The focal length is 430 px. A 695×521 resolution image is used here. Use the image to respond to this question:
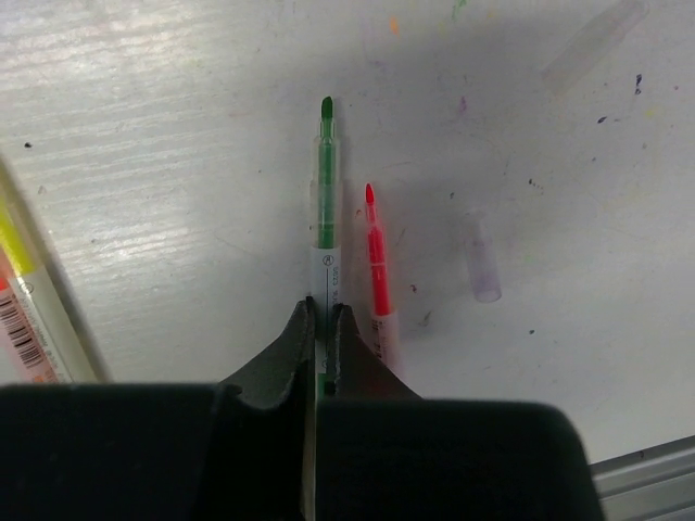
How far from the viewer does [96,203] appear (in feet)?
0.421

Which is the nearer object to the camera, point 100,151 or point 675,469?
point 100,151

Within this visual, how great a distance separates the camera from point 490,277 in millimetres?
162

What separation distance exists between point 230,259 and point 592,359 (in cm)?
16.1

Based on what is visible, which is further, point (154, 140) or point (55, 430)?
point (154, 140)

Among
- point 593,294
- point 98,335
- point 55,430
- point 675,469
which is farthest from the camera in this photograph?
point 675,469

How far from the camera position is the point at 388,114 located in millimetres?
133

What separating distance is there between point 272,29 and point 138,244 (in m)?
0.077

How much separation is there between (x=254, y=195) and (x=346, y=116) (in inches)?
1.50

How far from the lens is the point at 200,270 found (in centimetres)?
14.1

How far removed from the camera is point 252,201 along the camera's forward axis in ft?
0.445

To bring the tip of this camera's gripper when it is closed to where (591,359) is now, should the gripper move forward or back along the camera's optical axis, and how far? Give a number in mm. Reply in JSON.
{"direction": "forward", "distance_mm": 37}

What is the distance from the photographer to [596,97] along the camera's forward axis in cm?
14.2

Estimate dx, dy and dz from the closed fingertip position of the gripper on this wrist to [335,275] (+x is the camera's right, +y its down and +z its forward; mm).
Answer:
(2, -14, -5)

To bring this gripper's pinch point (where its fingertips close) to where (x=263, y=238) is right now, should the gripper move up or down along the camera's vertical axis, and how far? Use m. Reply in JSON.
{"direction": "up", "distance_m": 0.026}

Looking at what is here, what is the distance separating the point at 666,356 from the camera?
0.194 meters

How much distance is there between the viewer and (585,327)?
17.9cm

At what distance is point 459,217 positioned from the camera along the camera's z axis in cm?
15.0

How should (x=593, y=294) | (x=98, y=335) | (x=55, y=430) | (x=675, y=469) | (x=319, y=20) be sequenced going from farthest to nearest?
(x=675, y=469) → (x=593, y=294) → (x=98, y=335) → (x=319, y=20) → (x=55, y=430)

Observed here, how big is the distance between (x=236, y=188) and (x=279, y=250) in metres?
0.025

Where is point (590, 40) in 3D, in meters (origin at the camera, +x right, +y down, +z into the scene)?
(0.078, -0.071, 0.135)

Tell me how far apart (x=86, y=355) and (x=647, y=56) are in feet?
0.705

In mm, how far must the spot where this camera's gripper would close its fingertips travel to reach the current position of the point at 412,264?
35

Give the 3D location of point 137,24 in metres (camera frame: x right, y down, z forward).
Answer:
(-0.056, -0.064, 0.113)

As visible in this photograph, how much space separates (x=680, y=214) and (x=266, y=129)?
0.161 meters

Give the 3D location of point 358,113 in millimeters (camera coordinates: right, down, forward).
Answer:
(4, -46, 131)
